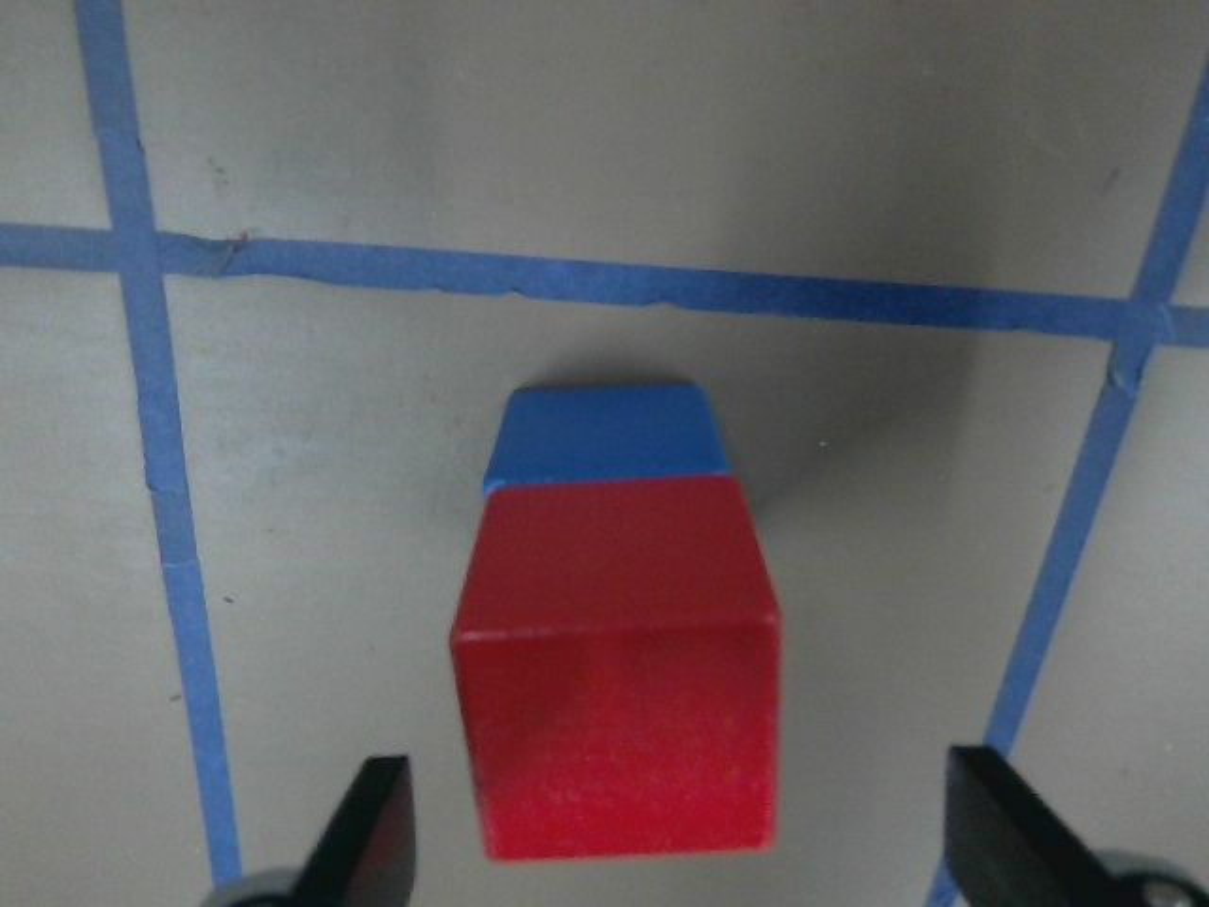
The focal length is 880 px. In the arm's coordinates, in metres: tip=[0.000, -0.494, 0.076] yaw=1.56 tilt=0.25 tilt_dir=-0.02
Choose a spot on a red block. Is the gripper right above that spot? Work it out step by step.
Red block: at (614, 637)
Going straight down, the gripper lands at: (673, 769)
Offset right in the picture: about -0.010 m
Offset up in the picture: about 0.042 m
Picture right, in the arm's axes = (cos(yaw), sin(yaw)) = (cos(1.56), sin(1.56)) = (0.011, 1.000)
Picture up, in the arm's axes = (-sin(yaw), cos(yaw)) = (-1.000, 0.011)
Move = offset right * picture right + offset up * picture up = -0.010 * (0.011, 1.000) + 0.042 * (-1.000, 0.011) = (-0.042, -0.010) m
Target = tip + move = (0.000, -0.494) + (-0.042, -0.010) = (-0.042, -0.504) m
Length of the move = sqrt((-0.042)^2 + (-0.010)^2) = 0.043 m
Lined up (within 0.02 m)? 0.043 >= 0.02, so no
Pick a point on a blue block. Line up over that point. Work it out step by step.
Blue block: at (580, 433)
Going straight down, the gripper lands at: (673, 769)
Offset right in the picture: about -0.018 m
Offset up in the picture: about 0.047 m
Picture right, in the arm's axes = (cos(yaw), sin(yaw)) = (cos(1.56), sin(1.56)) = (0.011, 1.000)
Picture up, in the arm's axes = (-sin(yaw), cos(yaw)) = (-1.000, 0.011)
Move = offset right * picture right + offset up * picture up = -0.018 * (0.011, 1.000) + 0.047 * (-1.000, 0.011) = (-0.047, -0.017) m
Target = tip + move = (0.000, -0.494) + (-0.047, -0.017) = (-0.047, -0.511) m
Length of the move = sqrt((-0.047)^2 + (-0.017)^2) = 0.050 m
Lined up to begin with (within 0.02 m)? 0.050 >= 0.02, so no
